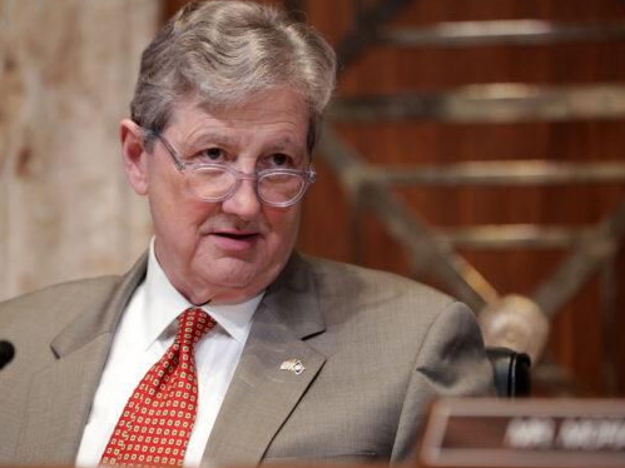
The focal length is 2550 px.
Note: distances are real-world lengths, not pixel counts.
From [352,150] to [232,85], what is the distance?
4152 mm

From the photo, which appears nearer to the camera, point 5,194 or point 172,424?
point 172,424

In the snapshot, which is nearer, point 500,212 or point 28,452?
point 28,452

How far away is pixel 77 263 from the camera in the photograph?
7771 millimetres

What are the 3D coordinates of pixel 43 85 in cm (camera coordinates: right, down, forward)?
(-83, -45, 779)

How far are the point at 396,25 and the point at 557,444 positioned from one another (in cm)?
585

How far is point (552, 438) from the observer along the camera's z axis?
2811 millimetres

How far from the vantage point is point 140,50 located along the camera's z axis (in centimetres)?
771

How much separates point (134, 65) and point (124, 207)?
431mm

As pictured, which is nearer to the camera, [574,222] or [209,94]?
[209,94]

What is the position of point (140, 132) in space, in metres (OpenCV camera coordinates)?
(-0.33, -0.19, 4.85)

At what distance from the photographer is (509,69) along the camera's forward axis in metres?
8.47

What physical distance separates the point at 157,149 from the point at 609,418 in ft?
6.86

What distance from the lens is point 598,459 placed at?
9.11 feet

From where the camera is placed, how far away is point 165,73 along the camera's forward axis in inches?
184

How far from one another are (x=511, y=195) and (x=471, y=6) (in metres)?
0.65

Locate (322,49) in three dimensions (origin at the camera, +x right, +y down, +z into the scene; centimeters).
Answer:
(2, -35, 478)

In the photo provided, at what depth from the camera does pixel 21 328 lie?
510cm

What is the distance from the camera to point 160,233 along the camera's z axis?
4834 millimetres

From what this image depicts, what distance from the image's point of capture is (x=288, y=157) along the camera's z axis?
4.67 meters

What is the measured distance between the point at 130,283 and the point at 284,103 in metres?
0.70
